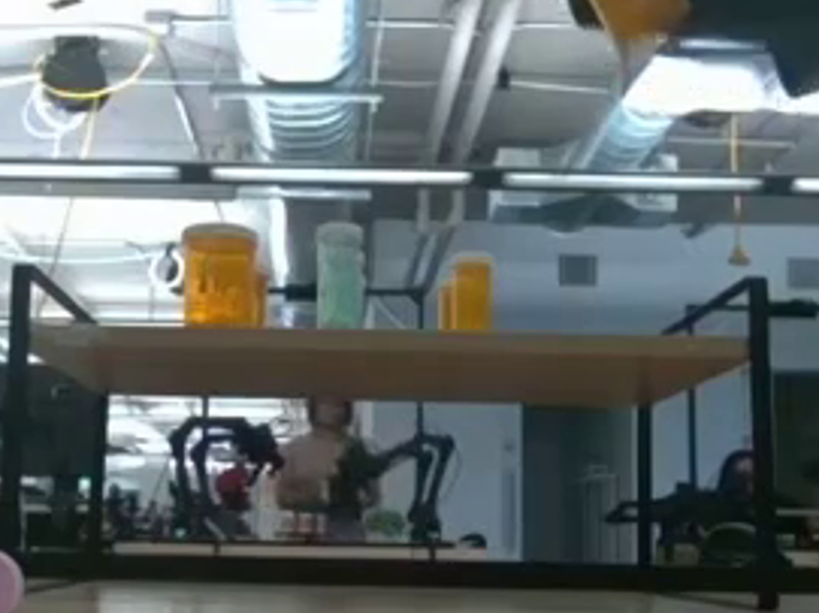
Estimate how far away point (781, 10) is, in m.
0.29
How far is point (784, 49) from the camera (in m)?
0.30
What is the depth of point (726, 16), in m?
0.29
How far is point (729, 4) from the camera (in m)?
0.29
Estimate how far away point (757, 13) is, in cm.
29.0
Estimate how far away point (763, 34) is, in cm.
29.5
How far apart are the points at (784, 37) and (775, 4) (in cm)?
1.1
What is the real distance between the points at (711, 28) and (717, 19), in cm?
0.3
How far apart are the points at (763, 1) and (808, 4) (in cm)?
1.3
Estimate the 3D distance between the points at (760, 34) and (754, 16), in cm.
0.7
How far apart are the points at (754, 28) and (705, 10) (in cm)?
1.5
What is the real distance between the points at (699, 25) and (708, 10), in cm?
0.5
